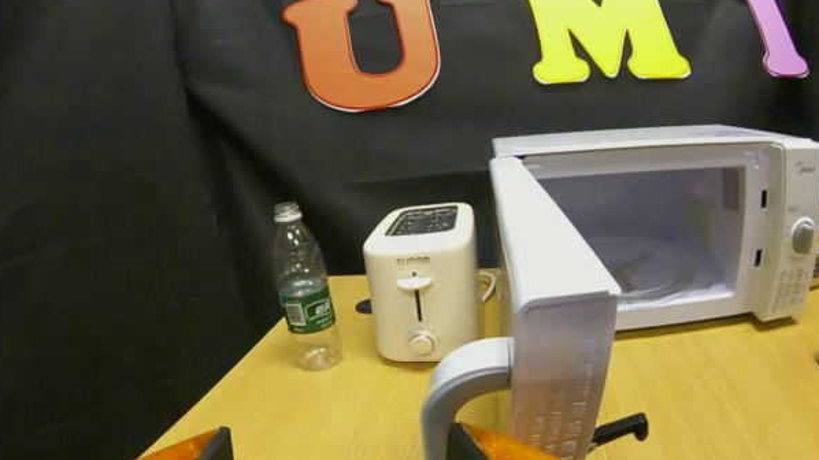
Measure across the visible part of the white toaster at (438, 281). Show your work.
Physical size ≈ 11.4 cm
Edges: (370, 287), (476, 279)
Size in the image = √((476 - 370)² + (287 - 279)²) = 106 px
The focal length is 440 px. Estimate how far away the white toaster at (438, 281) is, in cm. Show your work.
Depth = focal length × physical size / size in the image = 440 × 11.4 / 106 = 47.3 cm
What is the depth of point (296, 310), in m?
0.490
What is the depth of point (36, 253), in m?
0.610
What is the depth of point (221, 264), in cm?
86.3
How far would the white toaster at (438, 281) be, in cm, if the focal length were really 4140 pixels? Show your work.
Depth = focal length × physical size / size in the image = 4140 × 11.4 / 106 = 445.2 cm
